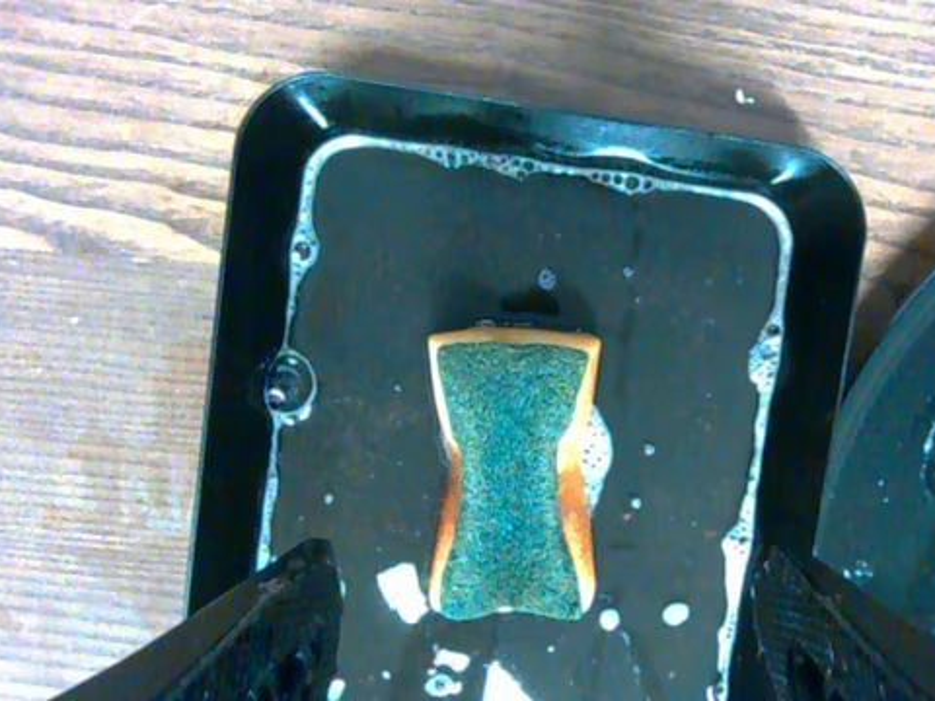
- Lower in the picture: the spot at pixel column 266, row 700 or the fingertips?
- The spot at pixel column 266, row 700.
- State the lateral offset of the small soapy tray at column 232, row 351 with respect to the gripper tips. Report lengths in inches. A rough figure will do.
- Left: 4 inches.
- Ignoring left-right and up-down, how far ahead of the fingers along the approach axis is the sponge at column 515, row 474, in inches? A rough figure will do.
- 3 inches.
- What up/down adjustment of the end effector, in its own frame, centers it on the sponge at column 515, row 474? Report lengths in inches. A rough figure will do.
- Down: 2 inches.
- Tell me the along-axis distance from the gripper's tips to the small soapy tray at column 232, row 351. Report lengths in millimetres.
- 97 millimetres.
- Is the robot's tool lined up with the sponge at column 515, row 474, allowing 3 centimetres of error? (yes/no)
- No.
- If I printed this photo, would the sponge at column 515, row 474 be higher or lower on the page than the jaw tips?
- Higher.
